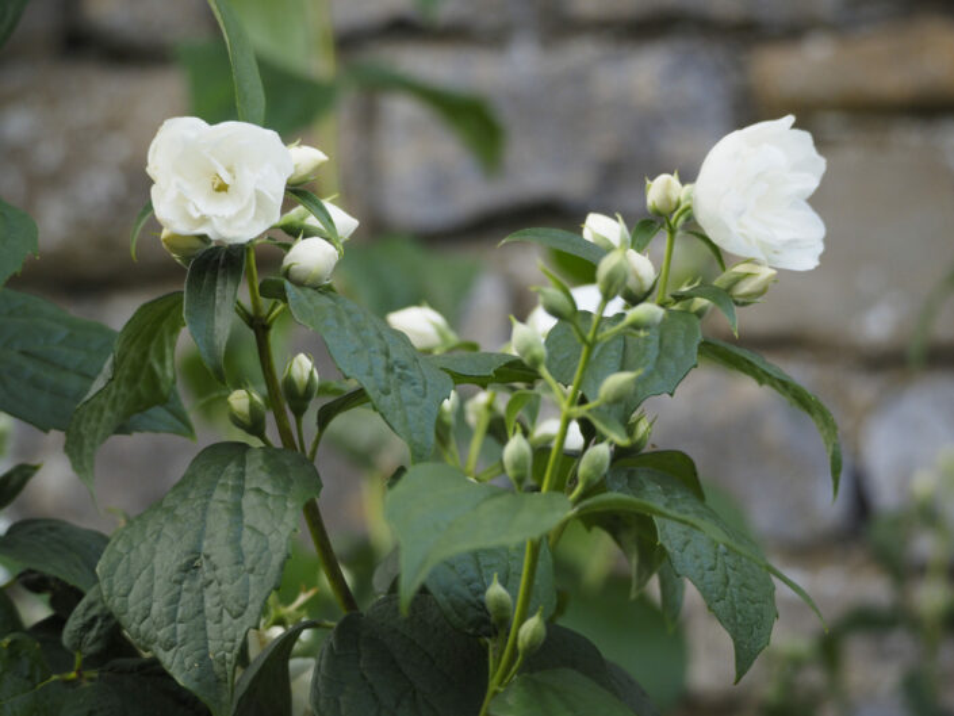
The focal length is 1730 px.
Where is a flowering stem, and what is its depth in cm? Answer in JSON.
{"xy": [288, 440], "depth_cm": 42.7}
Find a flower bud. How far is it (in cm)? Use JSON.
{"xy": [422, 326], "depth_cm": 50.3}
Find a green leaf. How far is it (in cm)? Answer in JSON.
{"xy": [127, 381], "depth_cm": 42.2}
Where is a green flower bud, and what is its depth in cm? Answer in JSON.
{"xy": [299, 383], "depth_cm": 43.2}
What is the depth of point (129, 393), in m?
0.424
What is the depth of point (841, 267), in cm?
122.6
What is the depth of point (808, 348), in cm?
122.9
